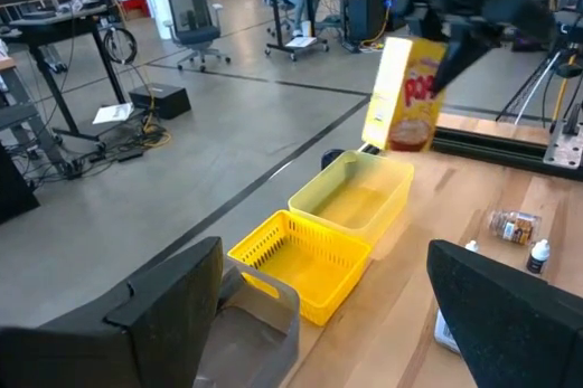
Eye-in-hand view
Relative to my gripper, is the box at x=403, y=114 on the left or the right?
right

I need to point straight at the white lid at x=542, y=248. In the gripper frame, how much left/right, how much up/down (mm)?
right by 291 millimeters, down by 160 millimeters

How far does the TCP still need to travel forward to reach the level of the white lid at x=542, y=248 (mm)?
289 millimeters

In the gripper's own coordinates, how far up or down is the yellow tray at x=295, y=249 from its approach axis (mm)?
down by 209 millimeters

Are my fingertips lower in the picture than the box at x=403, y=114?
yes

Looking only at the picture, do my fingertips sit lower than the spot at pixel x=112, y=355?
no

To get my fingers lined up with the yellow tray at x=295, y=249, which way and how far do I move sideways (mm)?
left by 7 millimeters

